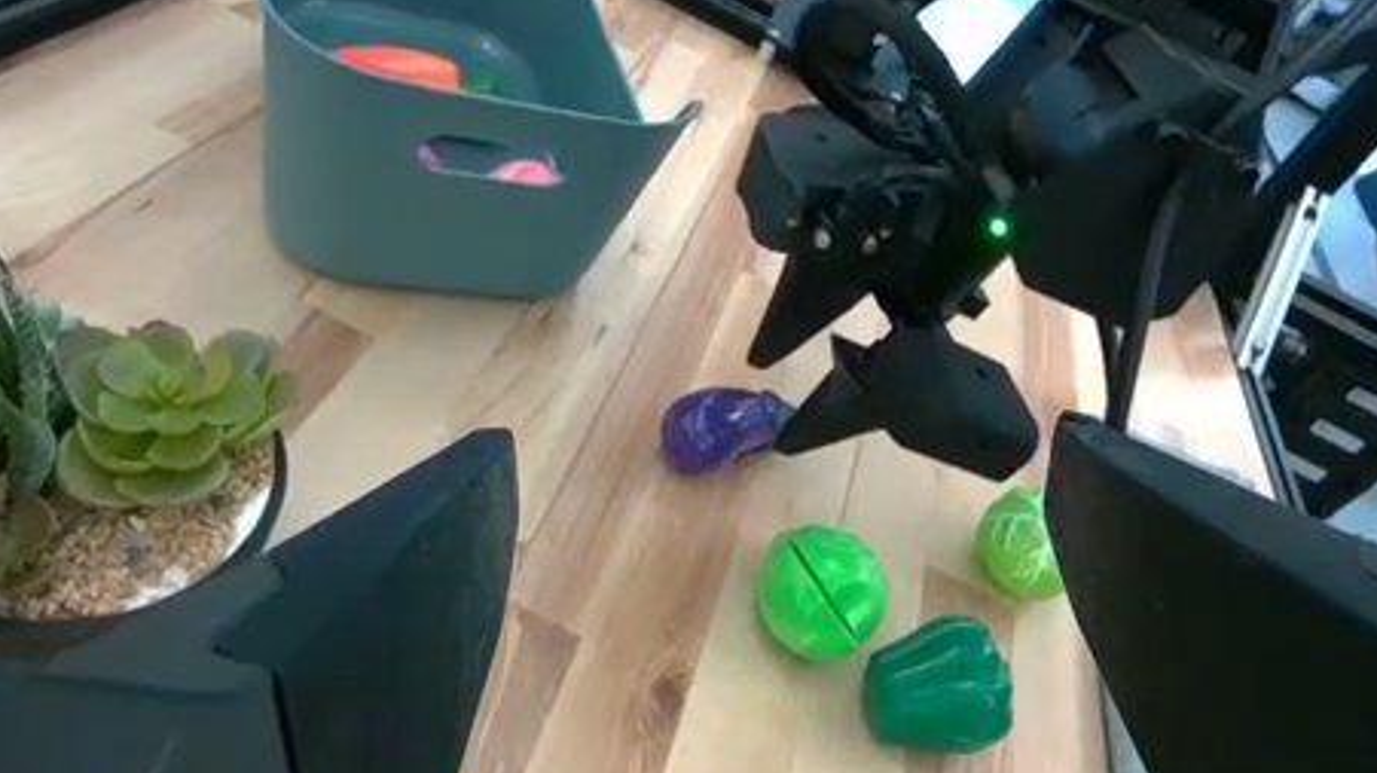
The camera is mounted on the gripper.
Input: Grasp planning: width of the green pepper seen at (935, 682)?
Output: Around 5.4cm across.
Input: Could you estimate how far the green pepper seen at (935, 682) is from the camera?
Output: Approximately 36.5cm.
